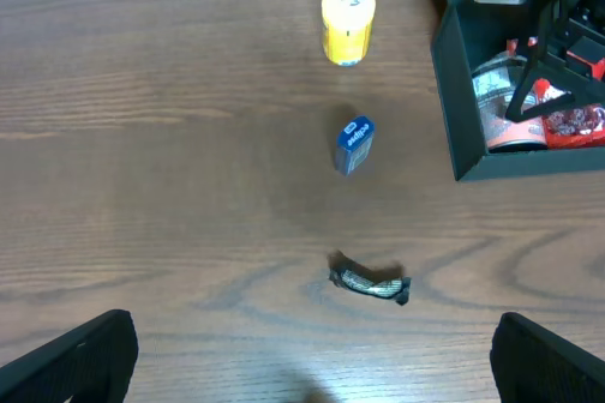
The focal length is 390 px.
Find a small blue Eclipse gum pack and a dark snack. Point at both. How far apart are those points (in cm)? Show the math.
Small blue Eclipse gum pack: pixel (357, 136), depth ≈ 37.8 cm
Dark snack: pixel (383, 283), depth ≈ 38.5 cm
Difference across the image ≈ 14.7 cm
Depth difference = 38.5 - 37.8 = 0.7 cm
Distance = √(difference across the image² + depth difference²) = √(14.7² + 0.7²) = 14.7 cm
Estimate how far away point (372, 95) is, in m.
0.477
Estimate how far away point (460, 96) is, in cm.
41.9
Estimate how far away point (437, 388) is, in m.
0.385
